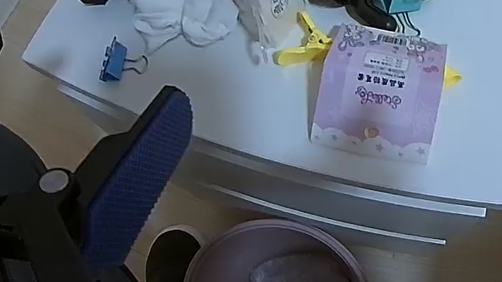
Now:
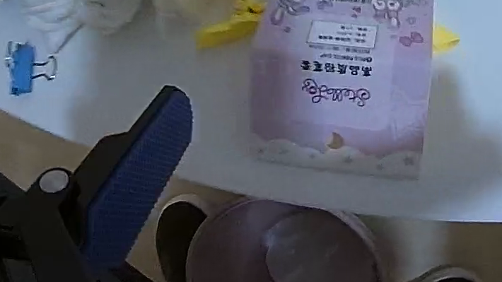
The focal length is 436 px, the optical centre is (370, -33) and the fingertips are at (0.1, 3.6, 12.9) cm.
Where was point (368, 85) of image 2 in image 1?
[401, 94]
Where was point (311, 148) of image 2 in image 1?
[354, 136]
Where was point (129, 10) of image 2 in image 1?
[225, 30]
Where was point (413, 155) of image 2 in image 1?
[424, 146]
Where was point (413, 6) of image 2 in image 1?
[433, 50]
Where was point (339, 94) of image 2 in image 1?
[380, 98]
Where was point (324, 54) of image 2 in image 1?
[373, 71]
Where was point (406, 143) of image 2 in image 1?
[421, 137]
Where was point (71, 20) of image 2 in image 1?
[173, 29]
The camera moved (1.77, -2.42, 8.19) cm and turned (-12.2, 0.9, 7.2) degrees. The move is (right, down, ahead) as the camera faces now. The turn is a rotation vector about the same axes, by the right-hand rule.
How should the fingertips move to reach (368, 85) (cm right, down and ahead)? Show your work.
In image 1: (401, 94)
Lens distortion: small
Corrected for the turn = (401, 94) rotated by (12.2, -0.9, -7.2) degrees = (402, -6)
Shift in y = -6 - 85 = -91 px
Pixels from centre = -6 - (-33) = 27 px
Depth = (focal length · move down - pixels from centre · move ahead) / shift = (436 · (-2.42) - 27 · 8.19) / (-91) = (-1055.12 - 221.13) / (-91) = -1276.25 / (-91) = 14.0 cm
Right of the camera = (x - centre x) · depth / focal length = (368 - 370) · 14.0 / 436 = -0.1 cm
Down from the camera = (y - centre y) · depth / focal length = (85 - (-33)) · 14.0 / 436 = 3.8 cm
From the fingertips = (right, down, depth) - fingertips = (-0.1, 3.8, 14.0) - (0.1, 3.6, 12.9) = (-0.2, 0.2, 1.1) cm
Would the fingertips close on that exact spot? maybe
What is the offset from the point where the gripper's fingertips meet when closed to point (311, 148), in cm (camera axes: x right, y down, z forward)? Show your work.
In image 1: (354, 136)
Lens distortion: significant, but it mostly cancels in the depth
Corrected for the turn = (354, 136) rotated by (12.2, -0.9, -7.2) degrees = (363, 37)
Shift in y = 37 - 148 = -111 px
Pixels from centre = 37 - (-33) = 70 px
Depth = (focal length · move down - pixels from centre · move ahead) / shift = (436 · (-2.42) - 70 · 8.19) / (-111) = (-1055.12 - 573.3) / (-111) = -1628.42 / (-111) = 14.7 cm
Right of the camera ≈ -2.1 cm
Down from the camera ≈ 6.5 cm
From the fingertips = (right, down, depth) - fingertips = (-2.1, 6.5, 14.7) - (0.1, 3.6, 12.9) = (-2.2, 2.9, 1.8) cm
Would the fingertips close on that exact spot? no
